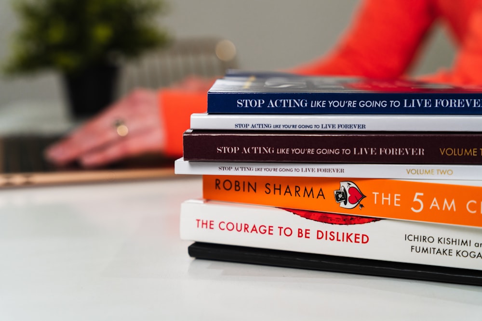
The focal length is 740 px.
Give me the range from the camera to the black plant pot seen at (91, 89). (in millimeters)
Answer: 1636 mm.
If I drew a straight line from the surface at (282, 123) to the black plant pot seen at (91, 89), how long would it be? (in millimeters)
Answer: 838 mm.
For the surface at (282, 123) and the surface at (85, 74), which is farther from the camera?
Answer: The surface at (85, 74).
